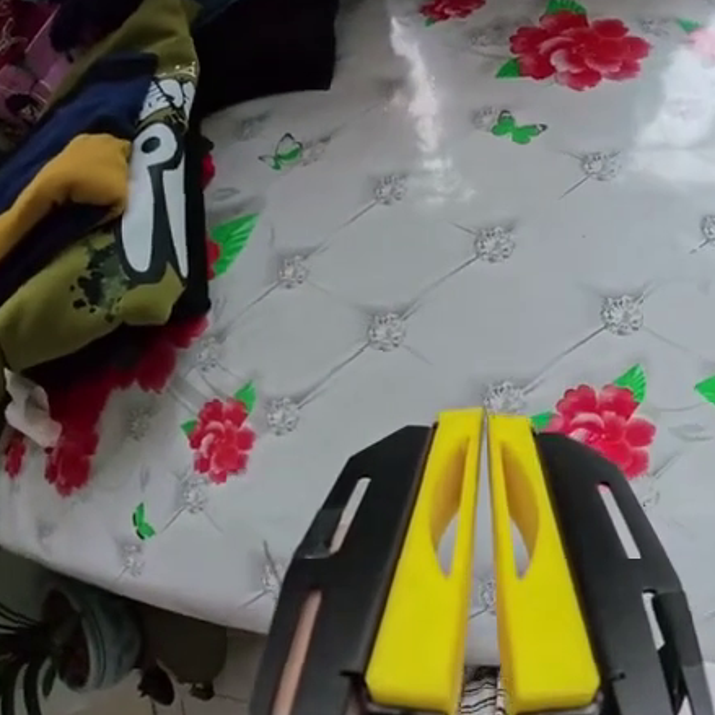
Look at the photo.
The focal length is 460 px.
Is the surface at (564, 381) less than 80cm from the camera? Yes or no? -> yes
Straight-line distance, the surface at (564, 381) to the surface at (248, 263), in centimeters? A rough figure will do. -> approx. 38cm
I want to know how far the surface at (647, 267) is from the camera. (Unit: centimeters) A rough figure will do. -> approx. 35cm
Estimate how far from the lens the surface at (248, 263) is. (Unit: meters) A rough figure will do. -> approx. 0.54m
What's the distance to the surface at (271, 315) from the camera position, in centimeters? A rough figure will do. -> approx. 51cm
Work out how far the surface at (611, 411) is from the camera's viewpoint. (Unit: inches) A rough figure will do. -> approx. 13in
